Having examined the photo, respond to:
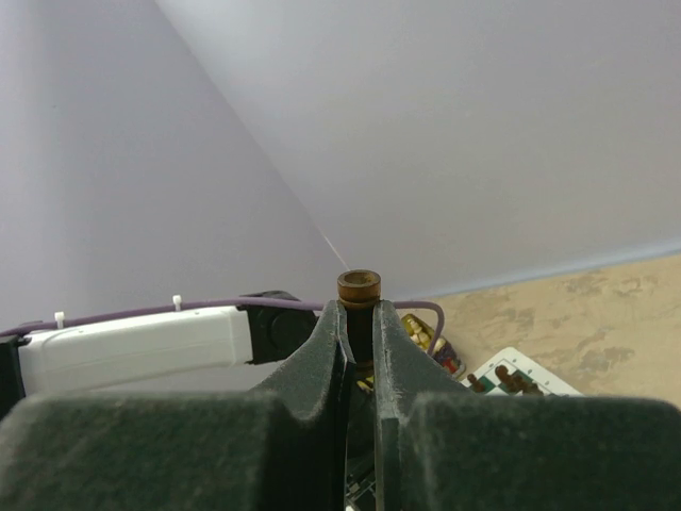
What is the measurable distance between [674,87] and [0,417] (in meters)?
0.74

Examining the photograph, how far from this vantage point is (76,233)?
774 millimetres

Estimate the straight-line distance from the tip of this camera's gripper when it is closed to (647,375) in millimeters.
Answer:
468

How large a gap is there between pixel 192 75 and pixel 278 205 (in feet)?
1.02

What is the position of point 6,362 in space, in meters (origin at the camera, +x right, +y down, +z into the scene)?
(-0.254, 0.082, 0.362)

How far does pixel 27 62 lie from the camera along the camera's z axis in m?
0.79

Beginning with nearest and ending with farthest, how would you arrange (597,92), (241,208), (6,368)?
(6,368), (597,92), (241,208)

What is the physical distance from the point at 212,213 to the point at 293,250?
0.19 meters

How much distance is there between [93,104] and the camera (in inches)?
32.68

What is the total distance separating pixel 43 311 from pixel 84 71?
421mm

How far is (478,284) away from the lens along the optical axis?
887 millimetres

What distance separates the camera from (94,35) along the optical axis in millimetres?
855

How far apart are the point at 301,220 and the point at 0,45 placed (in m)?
0.59

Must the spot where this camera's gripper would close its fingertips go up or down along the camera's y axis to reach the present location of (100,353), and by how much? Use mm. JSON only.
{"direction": "down", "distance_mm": 65}

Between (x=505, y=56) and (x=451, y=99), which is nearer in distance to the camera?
(x=505, y=56)

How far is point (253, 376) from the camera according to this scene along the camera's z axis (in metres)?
0.91

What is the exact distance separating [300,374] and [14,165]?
2.762ft

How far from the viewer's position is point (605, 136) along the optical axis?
1.946 feet

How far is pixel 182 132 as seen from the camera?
3.007ft

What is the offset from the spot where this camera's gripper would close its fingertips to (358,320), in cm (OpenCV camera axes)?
(-0.2, 0.0, -2.7)

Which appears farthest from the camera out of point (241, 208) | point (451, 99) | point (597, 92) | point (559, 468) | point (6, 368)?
point (241, 208)

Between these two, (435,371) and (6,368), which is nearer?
(435,371)

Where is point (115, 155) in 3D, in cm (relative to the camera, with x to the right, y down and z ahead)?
(-39.5, -17.5, 83.5)

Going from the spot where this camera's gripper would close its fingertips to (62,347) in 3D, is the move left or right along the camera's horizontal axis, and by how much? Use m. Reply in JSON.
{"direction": "left", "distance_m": 0.234}

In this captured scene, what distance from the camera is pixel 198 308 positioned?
1.416ft

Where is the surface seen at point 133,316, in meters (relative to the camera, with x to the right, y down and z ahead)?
(-0.188, 0.056, 0.429)

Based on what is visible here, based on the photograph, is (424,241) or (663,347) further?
(424,241)
